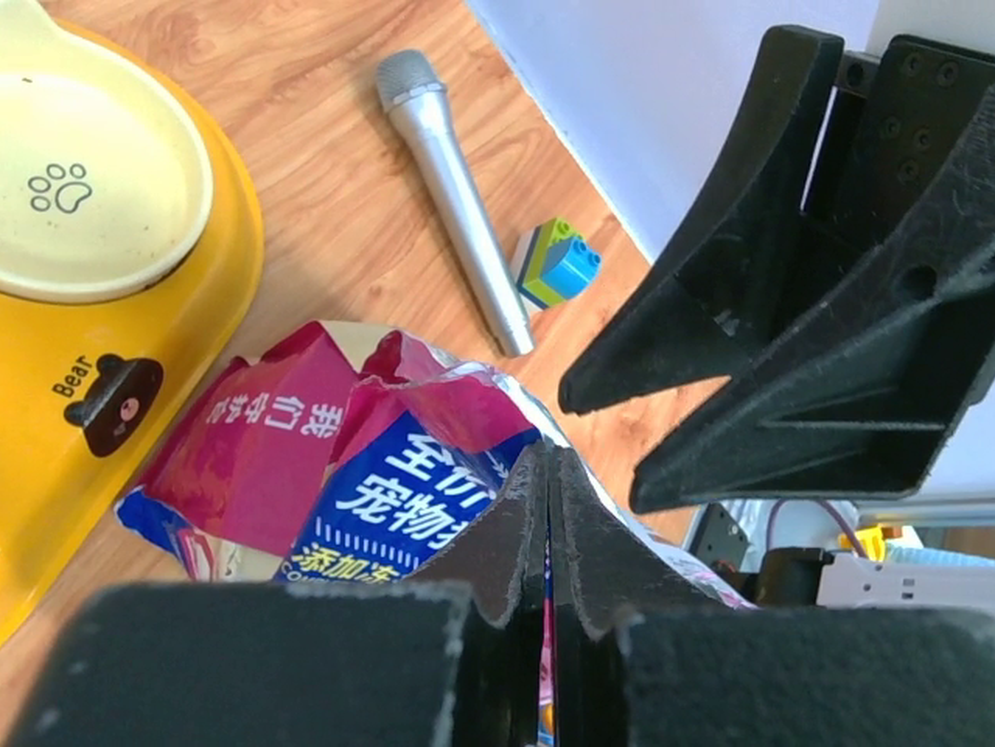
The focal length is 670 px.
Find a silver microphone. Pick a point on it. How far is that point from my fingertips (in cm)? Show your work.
Where the fingertips would meet: pixel (548, 459), depth ≈ 14.9 cm
Silver microphone: pixel (412, 92), depth ≈ 46.7 cm
Ahead = object depth - fingertip depth = 46.7 - 14.9 = 31.8 cm
Right of the fingertips ≈ -9.8 cm
Down from the fingertips ≈ -21.8 cm
Straight-line distance = √(ahead² + right² + down²) = √(31.8² + (-9.8)² + (-21.8)²) = 39.8 cm
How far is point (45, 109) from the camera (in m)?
0.33
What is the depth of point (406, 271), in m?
0.49
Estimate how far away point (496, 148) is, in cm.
57.0
